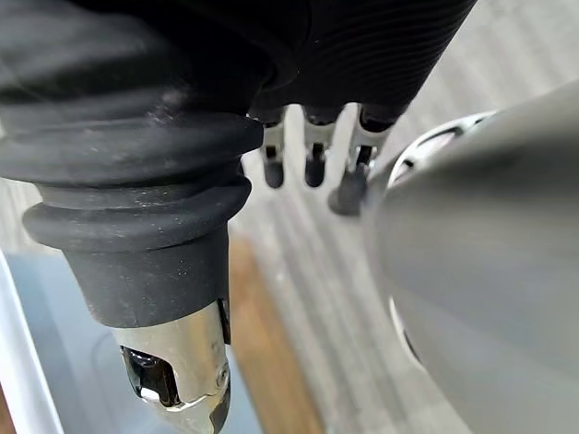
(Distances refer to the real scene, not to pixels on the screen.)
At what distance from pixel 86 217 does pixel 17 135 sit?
17 mm

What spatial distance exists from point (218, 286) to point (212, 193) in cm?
2.7

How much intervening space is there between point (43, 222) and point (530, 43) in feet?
2.276

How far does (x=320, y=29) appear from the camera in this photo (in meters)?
0.066

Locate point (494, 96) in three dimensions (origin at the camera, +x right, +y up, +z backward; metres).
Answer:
(0.357, 0.210, -0.499)

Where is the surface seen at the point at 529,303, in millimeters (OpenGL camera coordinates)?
(121, -44, -141)

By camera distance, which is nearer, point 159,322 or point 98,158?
point 98,158

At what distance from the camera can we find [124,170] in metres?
0.049

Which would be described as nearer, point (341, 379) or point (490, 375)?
point (490, 375)

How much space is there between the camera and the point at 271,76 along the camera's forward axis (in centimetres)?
6.7

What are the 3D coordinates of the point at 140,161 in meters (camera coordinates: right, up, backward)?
(-0.026, 0.010, -0.049)

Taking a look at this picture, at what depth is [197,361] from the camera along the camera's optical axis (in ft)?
0.255

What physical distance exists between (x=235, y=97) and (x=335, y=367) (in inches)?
25.23

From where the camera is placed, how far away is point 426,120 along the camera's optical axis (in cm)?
53.1

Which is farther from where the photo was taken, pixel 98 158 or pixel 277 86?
pixel 277 86

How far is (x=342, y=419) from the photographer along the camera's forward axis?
0.583 meters

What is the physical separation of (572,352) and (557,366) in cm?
1.1

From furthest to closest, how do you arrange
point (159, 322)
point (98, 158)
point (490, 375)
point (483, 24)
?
point (483, 24), point (490, 375), point (159, 322), point (98, 158)

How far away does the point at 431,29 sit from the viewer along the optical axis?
7.6 centimetres

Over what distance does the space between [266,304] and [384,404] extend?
31.5cm

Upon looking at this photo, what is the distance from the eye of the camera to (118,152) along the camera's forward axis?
48mm

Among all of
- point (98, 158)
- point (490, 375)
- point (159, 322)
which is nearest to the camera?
point (98, 158)

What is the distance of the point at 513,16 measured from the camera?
0.491 meters
